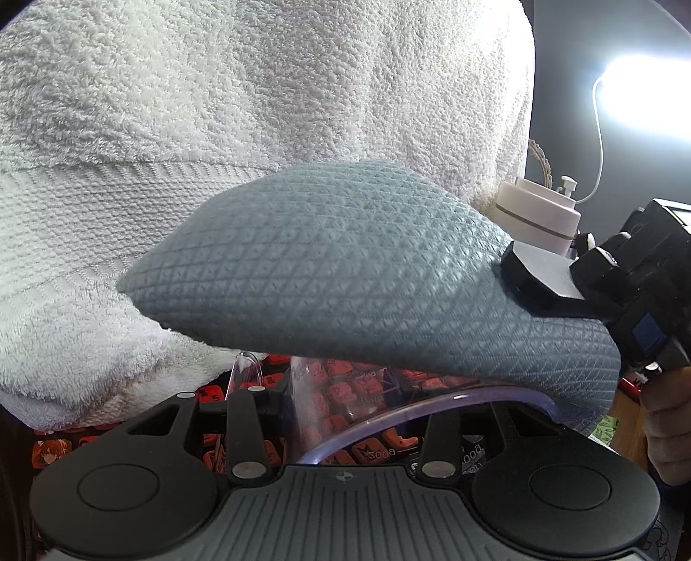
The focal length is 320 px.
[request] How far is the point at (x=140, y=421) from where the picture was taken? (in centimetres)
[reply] Close to 7.2 cm.
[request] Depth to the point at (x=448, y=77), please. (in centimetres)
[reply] Depth: 23.0 cm.
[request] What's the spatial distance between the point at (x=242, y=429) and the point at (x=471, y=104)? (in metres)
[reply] I get 0.333 m.
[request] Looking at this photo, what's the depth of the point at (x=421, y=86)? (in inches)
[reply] It's 8.6 in away.
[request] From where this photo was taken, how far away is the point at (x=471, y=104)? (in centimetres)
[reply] About 26.3 cm from the camera.
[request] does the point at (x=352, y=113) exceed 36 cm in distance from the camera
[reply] nope
